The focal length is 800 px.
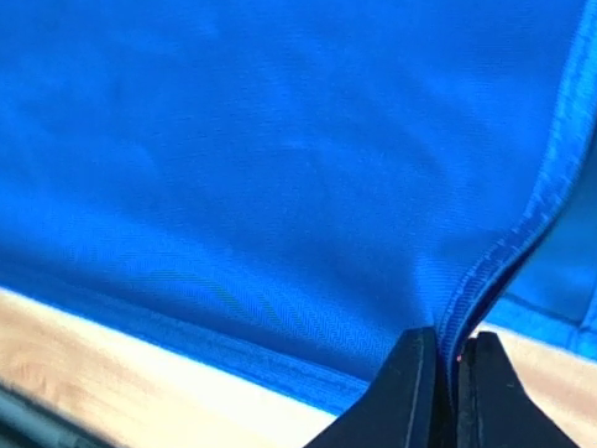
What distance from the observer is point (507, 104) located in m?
0.183

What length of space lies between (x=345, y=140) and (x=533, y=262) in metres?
0.059

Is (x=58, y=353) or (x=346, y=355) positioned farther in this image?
(x=58, y=353)

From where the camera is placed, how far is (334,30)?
20.2 centimetres

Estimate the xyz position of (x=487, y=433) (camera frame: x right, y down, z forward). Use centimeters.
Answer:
(2.2, 2.4, 8.9)

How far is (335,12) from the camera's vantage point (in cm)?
20.0

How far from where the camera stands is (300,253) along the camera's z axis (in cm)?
22.9

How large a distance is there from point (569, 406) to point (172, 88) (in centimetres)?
14.3

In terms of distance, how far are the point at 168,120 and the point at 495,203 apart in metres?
0.099

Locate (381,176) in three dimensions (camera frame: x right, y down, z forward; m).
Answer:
(0.022, -0.012, 0.209)

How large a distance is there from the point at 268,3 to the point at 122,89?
0.057 meters

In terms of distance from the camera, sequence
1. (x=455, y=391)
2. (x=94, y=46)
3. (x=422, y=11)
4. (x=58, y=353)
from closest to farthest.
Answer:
1. (x=455, y=391)
2. (x=422, y=11)
3. (x=94, y=46)
4. (x=58, y=353)

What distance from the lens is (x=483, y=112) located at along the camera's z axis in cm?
18.8

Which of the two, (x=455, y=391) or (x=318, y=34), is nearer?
(x=455, y=391)

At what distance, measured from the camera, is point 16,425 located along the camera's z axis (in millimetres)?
398

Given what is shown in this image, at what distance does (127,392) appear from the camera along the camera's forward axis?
0.329 metres

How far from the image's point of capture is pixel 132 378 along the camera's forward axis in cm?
32.2

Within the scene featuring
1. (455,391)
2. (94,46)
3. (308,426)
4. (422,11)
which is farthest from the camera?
(308,426)

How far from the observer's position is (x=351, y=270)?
0.727ft

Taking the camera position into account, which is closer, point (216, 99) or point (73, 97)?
point (216, 99)

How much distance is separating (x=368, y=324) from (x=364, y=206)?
0.111ft

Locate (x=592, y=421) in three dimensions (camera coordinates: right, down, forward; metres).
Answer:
(0.082, 0.055, 0.210)
